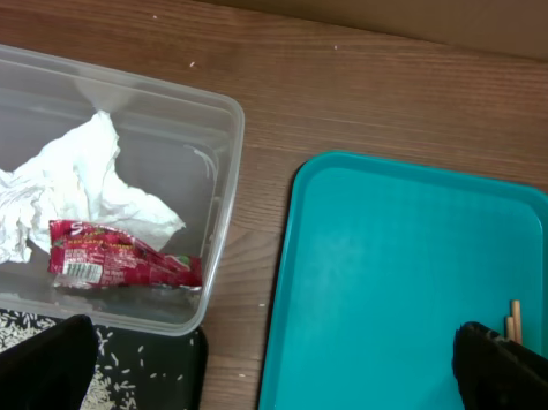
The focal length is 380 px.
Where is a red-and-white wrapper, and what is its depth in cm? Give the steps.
Position in the image: (99, 258)
Edge pixels: (50, 253), (197, 257)
Apparent size = sqrt((197 - 50)**2 + (257 - 253)**2) = 147 px
True size ~ 12.5 cm
Distance = focal length * true size / apparent size = 380 * 12.5 / 147 = 32.3 cm
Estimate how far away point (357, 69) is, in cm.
42.8
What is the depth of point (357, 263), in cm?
38.4
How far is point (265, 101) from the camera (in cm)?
40.8
